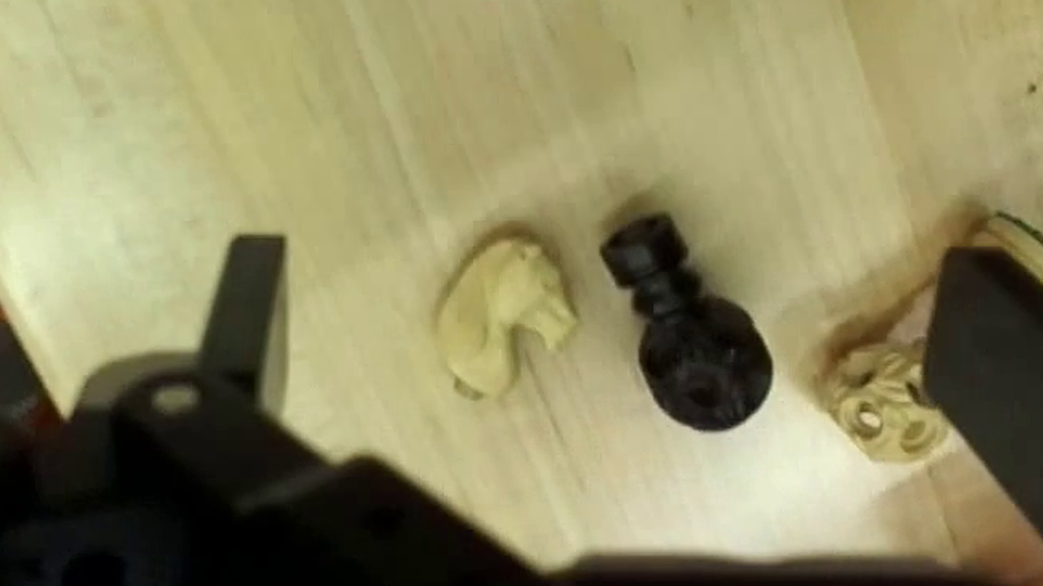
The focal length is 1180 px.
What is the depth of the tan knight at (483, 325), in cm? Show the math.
True size ≈ 3.3 cm
Opposite edges: (441, 361), (556, 265)
Size in pixels = √((556 - 441)² + (361 - 265)²) = 150 px
Depth = focal length × true size / size in pixels = 1180 × 3.3 / 150 = 26.0 cm
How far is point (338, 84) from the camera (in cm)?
24.1
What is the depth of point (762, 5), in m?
0.25
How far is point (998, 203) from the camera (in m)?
0.26
